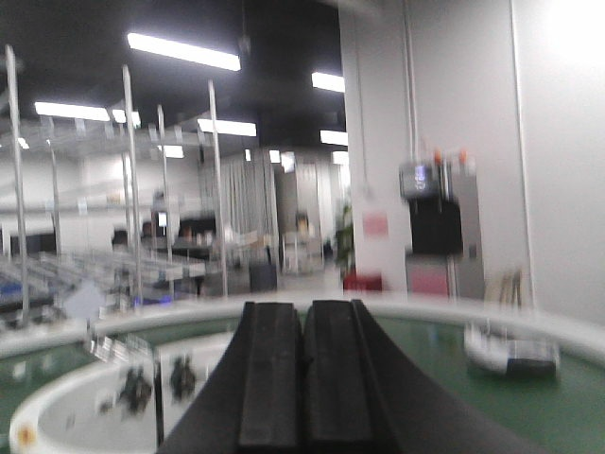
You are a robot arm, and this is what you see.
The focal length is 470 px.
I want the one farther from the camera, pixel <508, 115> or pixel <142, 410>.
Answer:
pixel <508, 115>
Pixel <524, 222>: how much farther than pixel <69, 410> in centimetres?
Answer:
218
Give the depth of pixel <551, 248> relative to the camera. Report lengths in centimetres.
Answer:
298
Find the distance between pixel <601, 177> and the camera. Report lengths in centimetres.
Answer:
277
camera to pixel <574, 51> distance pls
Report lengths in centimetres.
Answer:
283
